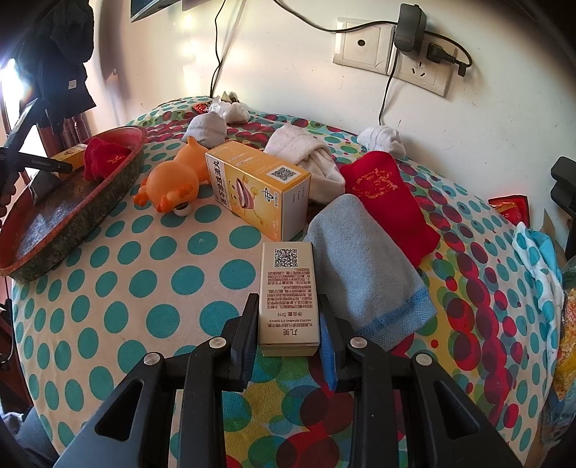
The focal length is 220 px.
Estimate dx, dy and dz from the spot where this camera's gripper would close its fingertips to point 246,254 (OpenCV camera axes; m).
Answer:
(-0.031, -0.030, 0.031)

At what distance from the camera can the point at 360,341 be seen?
78 mm

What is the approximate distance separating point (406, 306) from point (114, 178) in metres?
0.27

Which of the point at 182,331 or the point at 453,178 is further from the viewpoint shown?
the point at 453,178

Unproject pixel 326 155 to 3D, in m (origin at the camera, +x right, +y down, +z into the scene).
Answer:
(0.032, -0.072, 0.166)

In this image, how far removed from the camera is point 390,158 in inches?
6.16

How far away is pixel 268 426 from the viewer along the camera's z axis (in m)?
0.09

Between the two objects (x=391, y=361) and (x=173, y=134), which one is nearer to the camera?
(x=391, y=361)

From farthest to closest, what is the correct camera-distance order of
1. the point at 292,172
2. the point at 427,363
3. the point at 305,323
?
the point at 292,172 → the point at 305,323 → the point at 427,363

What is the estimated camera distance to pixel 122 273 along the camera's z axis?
14.0 cm

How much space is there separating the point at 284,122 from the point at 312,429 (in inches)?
15.74

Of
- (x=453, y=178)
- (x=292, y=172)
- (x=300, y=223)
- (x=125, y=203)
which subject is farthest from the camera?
(x=453, y=178)

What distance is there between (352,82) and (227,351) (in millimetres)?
361

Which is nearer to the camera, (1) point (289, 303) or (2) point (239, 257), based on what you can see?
(1) point (289, 303)

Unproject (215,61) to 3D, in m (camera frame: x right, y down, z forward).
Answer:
(-0.158, -0.401, 0.340)

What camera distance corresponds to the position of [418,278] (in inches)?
4.71

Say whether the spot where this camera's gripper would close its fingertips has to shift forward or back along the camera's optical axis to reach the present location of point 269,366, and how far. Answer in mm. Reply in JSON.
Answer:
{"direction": "back", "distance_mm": 19}

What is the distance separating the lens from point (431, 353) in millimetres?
111

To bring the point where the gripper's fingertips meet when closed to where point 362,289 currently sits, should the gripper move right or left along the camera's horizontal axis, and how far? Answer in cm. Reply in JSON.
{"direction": "right", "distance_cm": 3.9}

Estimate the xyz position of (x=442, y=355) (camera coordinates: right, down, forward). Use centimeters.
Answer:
(10.6, 7.5, 11.0)

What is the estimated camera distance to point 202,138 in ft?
0.80

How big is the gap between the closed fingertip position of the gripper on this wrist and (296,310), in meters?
0.03

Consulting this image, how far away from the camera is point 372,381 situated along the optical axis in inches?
2.22

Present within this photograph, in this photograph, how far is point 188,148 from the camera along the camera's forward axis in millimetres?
177

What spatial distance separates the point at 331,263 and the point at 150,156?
0.30 metres

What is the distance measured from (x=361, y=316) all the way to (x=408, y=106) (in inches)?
11.82

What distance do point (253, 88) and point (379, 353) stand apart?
46.1 cm
